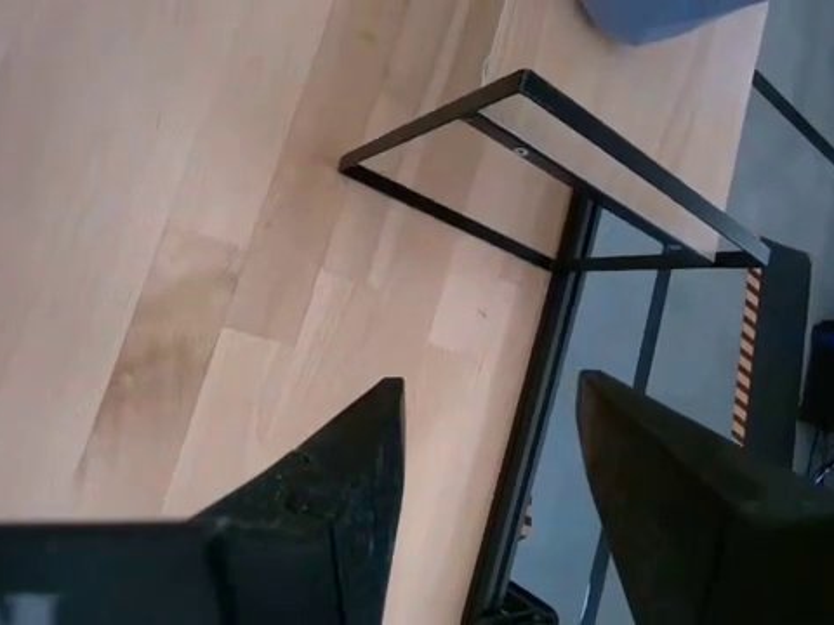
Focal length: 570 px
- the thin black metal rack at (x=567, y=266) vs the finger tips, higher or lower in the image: higher
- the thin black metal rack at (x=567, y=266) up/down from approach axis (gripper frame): down by 7.5 centimeters
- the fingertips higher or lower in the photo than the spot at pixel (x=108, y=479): higher
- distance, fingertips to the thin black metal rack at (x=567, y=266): 37.6 centimeters
